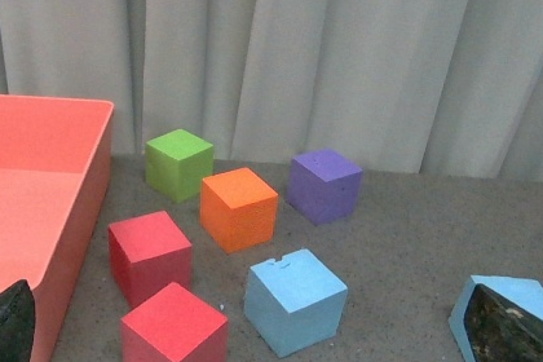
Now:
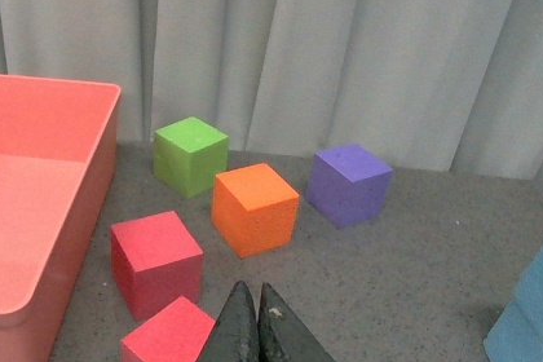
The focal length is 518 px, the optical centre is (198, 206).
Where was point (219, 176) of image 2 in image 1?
[205, 180]
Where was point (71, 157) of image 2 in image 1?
[69, 168]
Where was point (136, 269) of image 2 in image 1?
[132, 261]
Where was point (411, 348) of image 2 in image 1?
[382, 326]
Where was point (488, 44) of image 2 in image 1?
[445, 55]
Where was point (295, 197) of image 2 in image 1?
[274, 196]
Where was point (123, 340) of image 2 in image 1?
[123, 319]
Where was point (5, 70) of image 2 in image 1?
[6, 89]
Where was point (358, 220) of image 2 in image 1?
[334, 217]
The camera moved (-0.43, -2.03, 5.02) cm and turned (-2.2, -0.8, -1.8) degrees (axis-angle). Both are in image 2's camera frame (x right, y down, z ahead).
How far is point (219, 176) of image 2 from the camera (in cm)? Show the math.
Match in image 1: (205, 180)
Lens distortion: small
Corrected for the turn = (205, 180) rotated by (2.2, 0.8, 1.8) degrees = (213, 160)
Disparity in y = 160 - 176 = -16 px
Pixels from centre = 160 - 206 = -46 px
Depth = (focal length · move down - pixels from centre · move ahead) / disparity = (518 · (-2.03) - (-46) · 5.02) / (-16) = (-1051.54 - (-230.92)) / (-16) = -820.62 / (-16) = 51.3 cm
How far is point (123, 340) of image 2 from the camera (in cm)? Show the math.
Match in image 1: (123, 319)
Lens distortion: small
Corrected for the turn = (123, 319) rotated by (2.2, 0.8, 1.8) degrees = (128, 296)
Disparity in y = 296 - 340 = -44 px
Pixels from centre = 296 - 206 = 90 px
Depth = (focal length · move down - pixels from centre · move ahead) / disparity = (518 · (-2.03) - 90 · 5.02) / (-44) = (-1051.54 - 451.8) / (-44) = -1503.34 / (-44) = 34.2 cm
